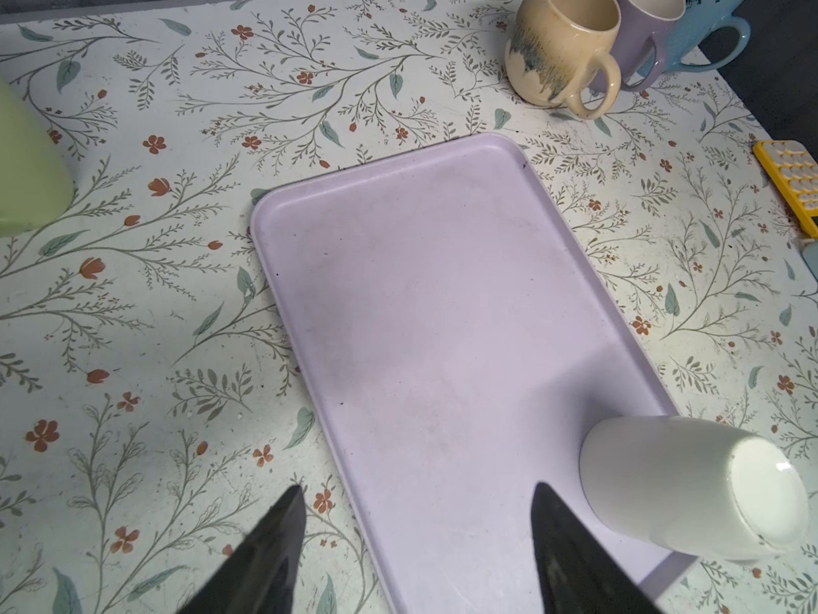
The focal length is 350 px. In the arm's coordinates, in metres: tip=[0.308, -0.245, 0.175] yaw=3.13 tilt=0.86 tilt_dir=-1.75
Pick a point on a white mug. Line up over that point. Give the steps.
White mug: pixel (688, 484)
Where the gripper would land: (372, 475)
Error right in the image ≈ 0.172 m
Error up in the image ≈ -0.004 m
Image right, in the arm's axes = (cos(yaw), sin(yaw)) = (cos(3.13), sin(3.13)) = (-1.000, 0.012)
Image up, in the arm's axes = (-sin(yaw), cos(yaw)) = (-0.012, -1.000)
Move = error right · image right + error up · image up = 0.172 · (-1.000, 0.012) + (-0.004) · (-0.012, -1.000) = (-0.172, 0.006) m
Goal = tip + move = (0.308, -0.245) + (-0.172, 0.006) = (0.136, -0.239) m
Distance to move = √((-0.172)² + 0.006²) = 0.172 m
Already lined up (within 0.02 m)? 0.172 ≥ 0.02, so no
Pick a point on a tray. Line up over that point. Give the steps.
Tray: pixel (470, 352)
Where the gripper would land: (372, 475)
Error right in the image ≈ 0.076 m
Error up in the image ≈ 0.084 m
Image right, in the arm's axes = (cos(yaw), sin(yaw)) = (cos(3.13), sin(3.13)) = (-1.000, 0.012)
Image up, in the arm's axes = (-sin(yaw), cos(yaw)) = (-0.012, -1.000)
Move = error right · image right + error up · image up = 0.076 · (-1.000, 0.012) + 0.084 · (-0.012, -1.000) = (-0.077, -0.083) m
Goal = tip + move = (0.308, -0.245) + (-0.077, -0.083) = (0.231, -0.328) m
Distance to move = √((-0.077)² + (-0.083)²) = 0.113 m
Already lined up (within 0.02 m)? 0.113 ≥ 0.02, so no
